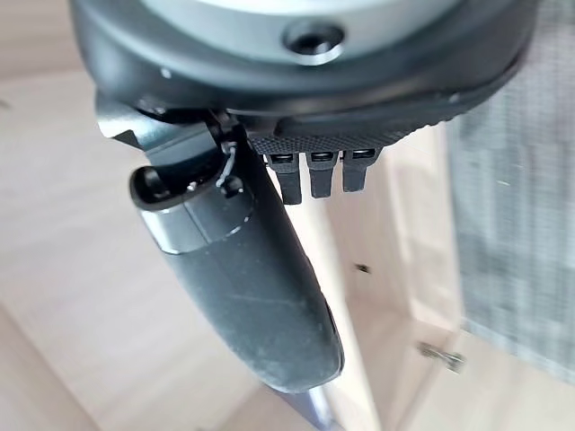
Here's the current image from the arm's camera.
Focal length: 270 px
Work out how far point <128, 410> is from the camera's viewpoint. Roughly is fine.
about 45 centimetres
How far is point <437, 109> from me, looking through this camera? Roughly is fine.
about 6 centimetres
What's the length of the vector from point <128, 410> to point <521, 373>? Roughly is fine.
about 80 centimetres
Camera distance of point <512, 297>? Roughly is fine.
about 69 centimetres
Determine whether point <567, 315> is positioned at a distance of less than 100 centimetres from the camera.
yes
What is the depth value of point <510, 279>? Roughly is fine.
about 67 centimetres
